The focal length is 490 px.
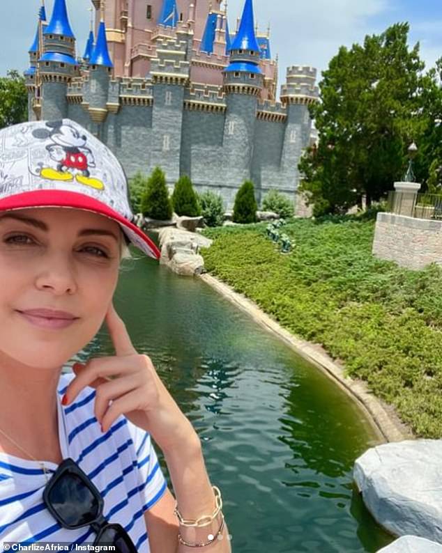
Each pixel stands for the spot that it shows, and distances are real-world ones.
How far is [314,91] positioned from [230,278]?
70.4 feet

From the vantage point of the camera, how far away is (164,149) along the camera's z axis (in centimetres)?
3164

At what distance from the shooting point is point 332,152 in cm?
2352

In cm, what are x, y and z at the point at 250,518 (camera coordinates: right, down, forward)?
(33, 274, 549)

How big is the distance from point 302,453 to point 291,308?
6.48 meters

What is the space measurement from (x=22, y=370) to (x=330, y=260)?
51.4ft

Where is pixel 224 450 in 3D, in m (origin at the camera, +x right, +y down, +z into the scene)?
(0.04, 2.42, 6.77)

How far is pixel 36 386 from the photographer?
1.30 m

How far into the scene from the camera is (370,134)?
882 inches

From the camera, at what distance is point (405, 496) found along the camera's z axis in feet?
17.6

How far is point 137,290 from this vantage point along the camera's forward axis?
15.3m

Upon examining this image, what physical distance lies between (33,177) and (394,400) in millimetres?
8223

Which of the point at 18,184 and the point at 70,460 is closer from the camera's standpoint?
the point at 18,184

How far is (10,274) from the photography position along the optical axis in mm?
1127

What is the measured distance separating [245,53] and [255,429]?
1153 inches

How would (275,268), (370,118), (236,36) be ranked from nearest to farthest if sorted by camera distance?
(275,268), (370,118), (236,36)

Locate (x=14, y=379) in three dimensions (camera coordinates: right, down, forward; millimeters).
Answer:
(-537, 267, 1264)

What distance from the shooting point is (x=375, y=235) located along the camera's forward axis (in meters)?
16.7

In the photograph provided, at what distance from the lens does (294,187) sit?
34.2m

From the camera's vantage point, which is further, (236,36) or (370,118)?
(236,36)

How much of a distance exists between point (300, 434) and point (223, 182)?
2689 cm

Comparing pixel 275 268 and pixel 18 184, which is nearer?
pixel 18 184

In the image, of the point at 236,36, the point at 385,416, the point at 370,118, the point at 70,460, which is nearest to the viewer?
the point at 70,460
